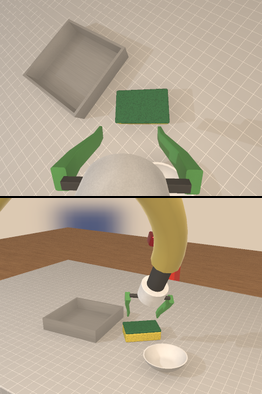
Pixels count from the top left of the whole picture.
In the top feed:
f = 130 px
Along the direction of approach, how far does the tray at (77, 67) lie ahead of the tips?
Options: 45 mm | 24 mm | 87 mm | 166 mm
166 mm
Test item: indicate whether the tray at (77, 67) is located left or right of the gripper.
Options: right | left
left
So how far away from us is the sponge at (142, 107) in this picture?
Options: 1788 mm | 459 mm | 233 mm | 906 mm
233 mm
What vertical offset, in the gripper frame, lies between the tray at (77, 67) and the gripper's approach axis?
Options: down: 72 mm | up: 72 mm
up: 72 mm
Check whether the end effector's approach axis comes within 46 mm of the sponge at (142, 107).
Options: Yes | No
Yes
